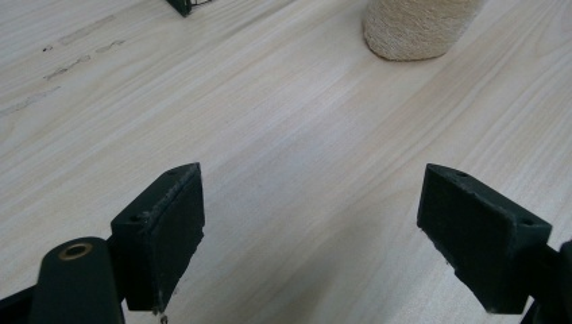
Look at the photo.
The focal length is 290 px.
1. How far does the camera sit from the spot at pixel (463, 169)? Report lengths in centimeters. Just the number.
15.8
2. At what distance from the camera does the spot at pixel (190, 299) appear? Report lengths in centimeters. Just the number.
12.8
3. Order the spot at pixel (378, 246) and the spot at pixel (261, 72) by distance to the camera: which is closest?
spot at pixel (378, 246)
